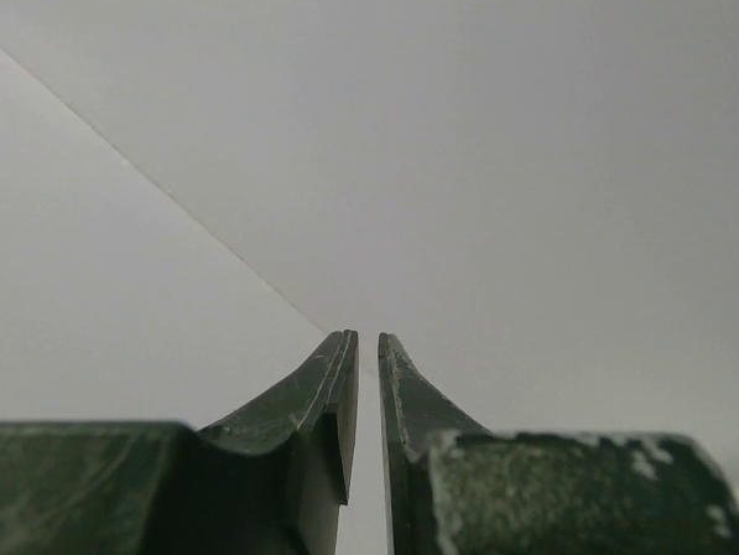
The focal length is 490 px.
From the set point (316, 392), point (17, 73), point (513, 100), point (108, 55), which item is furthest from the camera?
point (17, 73)

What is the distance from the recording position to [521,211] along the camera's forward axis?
0.418 meters

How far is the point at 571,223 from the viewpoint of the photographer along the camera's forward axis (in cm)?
40.9

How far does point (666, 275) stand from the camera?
1.337 ft

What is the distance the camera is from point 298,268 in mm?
537

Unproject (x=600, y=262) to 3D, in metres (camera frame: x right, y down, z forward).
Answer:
(0.204, -0.014, 0.421)

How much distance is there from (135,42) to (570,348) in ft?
1.657

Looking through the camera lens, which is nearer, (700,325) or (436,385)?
(700,325)

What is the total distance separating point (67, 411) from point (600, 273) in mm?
465

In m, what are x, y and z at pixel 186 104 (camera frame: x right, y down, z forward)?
(-0.173, -0.163, 0.462)

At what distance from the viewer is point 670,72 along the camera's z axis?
0.324 m

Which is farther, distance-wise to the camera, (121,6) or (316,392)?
(121,6)

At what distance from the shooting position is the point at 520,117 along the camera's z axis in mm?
374

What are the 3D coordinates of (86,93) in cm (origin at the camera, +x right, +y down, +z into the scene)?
(-28.2, -18.3, 48.7)

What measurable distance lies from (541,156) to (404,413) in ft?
1.156

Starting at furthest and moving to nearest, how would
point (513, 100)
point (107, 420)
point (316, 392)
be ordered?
point (107, 420)
point (513, 100)
point (316, 392)

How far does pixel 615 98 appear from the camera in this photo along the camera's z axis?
1.129ft

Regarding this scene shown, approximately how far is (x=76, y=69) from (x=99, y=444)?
0.559m

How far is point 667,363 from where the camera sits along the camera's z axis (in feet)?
1.500

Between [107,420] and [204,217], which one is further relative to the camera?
[204,217]

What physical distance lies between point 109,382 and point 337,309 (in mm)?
239

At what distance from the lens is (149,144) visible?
1.642 ft

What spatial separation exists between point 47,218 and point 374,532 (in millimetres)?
444
